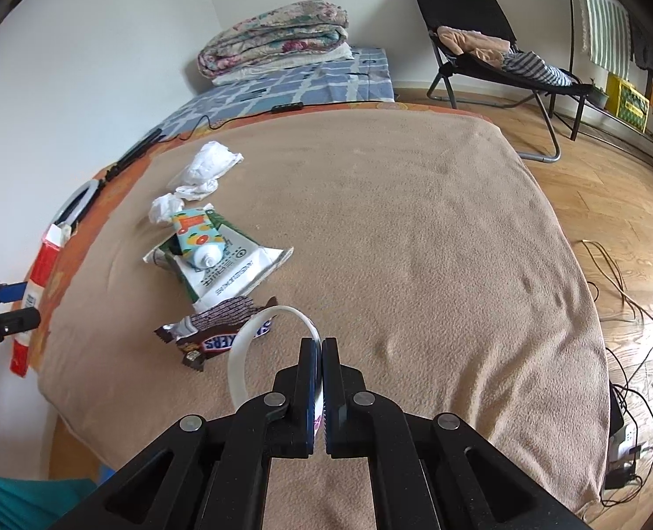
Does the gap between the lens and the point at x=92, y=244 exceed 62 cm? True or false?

False

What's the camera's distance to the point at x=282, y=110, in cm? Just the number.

49.5

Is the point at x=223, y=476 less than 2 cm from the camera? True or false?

False

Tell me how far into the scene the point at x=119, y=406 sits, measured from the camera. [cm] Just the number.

16.5

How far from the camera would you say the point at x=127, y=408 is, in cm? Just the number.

16.4

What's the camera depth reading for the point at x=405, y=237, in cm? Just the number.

23.0

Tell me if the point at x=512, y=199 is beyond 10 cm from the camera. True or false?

True

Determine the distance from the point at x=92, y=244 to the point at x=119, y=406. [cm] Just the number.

32.0

